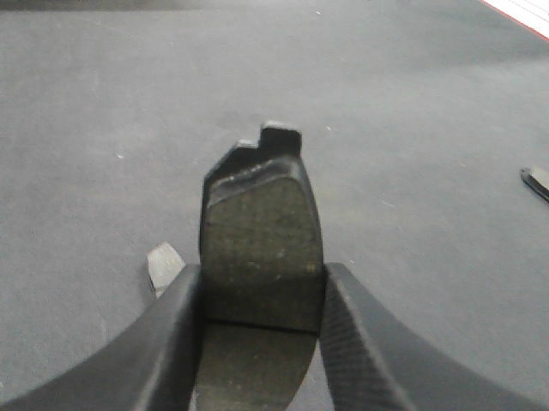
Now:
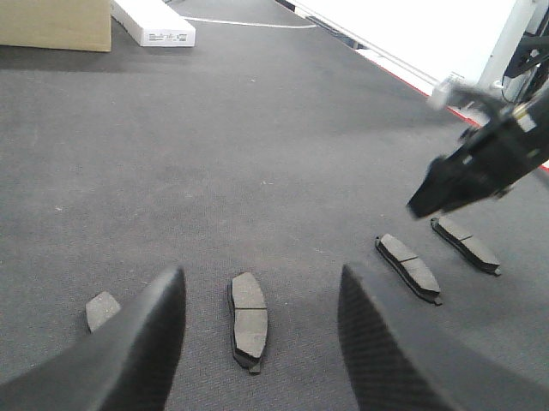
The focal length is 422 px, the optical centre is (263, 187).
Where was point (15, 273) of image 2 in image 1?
[80, 221]
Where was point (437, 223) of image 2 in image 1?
[528, 174]
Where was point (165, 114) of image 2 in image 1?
[224, 54]
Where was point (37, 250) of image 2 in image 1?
[100, 198]
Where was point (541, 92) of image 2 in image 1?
out of view
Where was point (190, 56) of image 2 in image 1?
out of view
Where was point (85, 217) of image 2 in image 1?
[145, 166]
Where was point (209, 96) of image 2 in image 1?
[270, 32]
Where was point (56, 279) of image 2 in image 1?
[119, 228]
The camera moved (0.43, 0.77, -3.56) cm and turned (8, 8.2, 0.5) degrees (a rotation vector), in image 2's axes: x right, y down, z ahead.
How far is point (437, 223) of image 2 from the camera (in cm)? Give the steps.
Match in image 1: (528, 174)
Lens distortion: small
Without the rotation = (528, 174) rotated by (-8, -8.2, -0.5) degrees = (451, 230)
Shift in x = 451 - 437 = 14 px
Pixels from centre = 451 - 263 = 188 px
Depth = (focal length · move right - pixels from centre · move ahead) / shift = (422 · 0.43 - 188 · (-3.56)) / 14 = (181.46 - (-669.28)) / 14 = 850.74 / 14 = 60.8 cm
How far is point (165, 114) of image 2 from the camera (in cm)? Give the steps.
Match in image 1: (224, 54)
Lens distortion: small
Without the rotation = (224, 54) rotated by (-8, -8.2, -0.5) degrees = (163, 115)
Shift in x = 163 - 165 = -2 px, too small to triangulate
Depth by eye ≈ 75.7 cm
